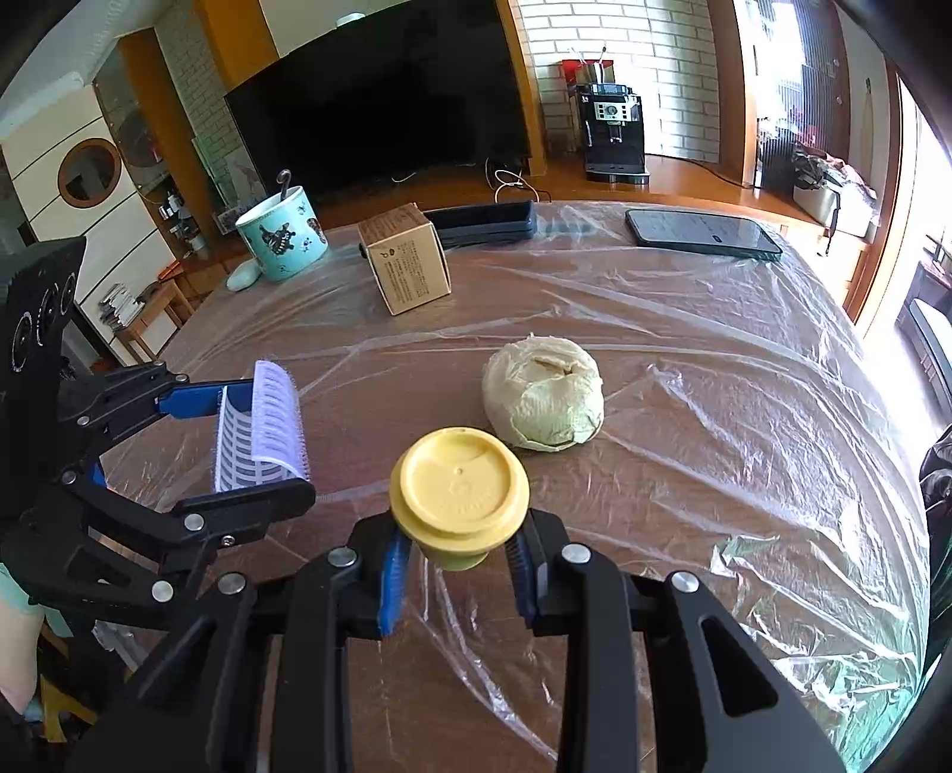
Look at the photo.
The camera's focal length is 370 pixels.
The yellow cup lid seen at (457, 484) lies at roughly 9.0 centimetres from the camera.
The teal mug seen at (282, 234) sits 31.2 centimetres from the camera.
A grasp on the yellow cup lid seen at (457, 484) requires a jaw opening of about 3.5 centimetres.
